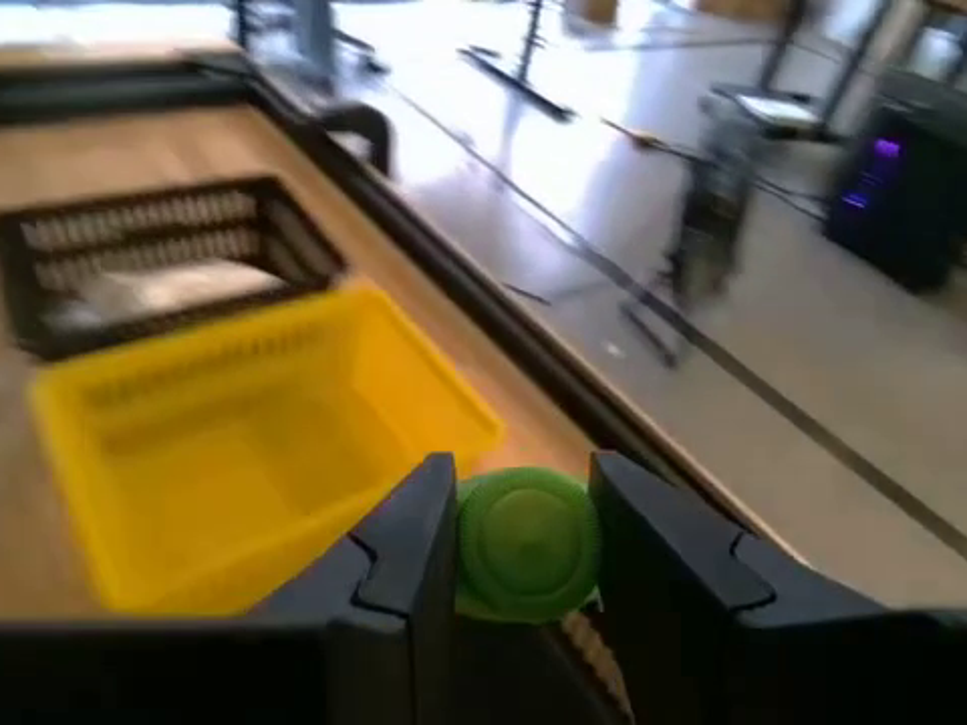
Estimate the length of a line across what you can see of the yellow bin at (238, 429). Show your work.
Real size: about 15.3 cm
Edges: (70, 513), (462, 383)
Size in the image = sqrt((462 - 70)^2 + (513 - 383)^2) = 413 px
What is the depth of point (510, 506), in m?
0.090
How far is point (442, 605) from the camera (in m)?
0.077
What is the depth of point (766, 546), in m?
0.071
